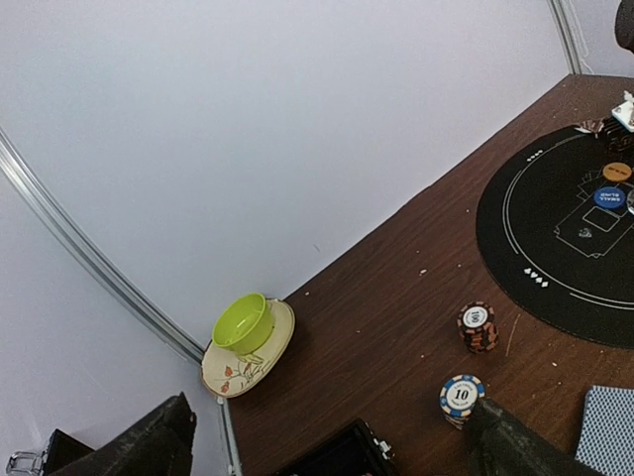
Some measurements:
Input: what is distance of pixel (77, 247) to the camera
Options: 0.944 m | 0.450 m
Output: 0.450 m
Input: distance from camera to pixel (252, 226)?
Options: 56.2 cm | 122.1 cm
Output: 56.2 cm
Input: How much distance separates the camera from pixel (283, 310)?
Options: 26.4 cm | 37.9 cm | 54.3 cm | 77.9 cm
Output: 54.3 cm
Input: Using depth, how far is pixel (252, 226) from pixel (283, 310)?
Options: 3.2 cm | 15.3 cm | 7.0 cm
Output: 15.3 cm
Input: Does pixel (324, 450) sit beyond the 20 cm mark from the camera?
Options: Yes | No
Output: Yes
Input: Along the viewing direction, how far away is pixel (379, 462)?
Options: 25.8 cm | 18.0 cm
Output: 25.8 cm
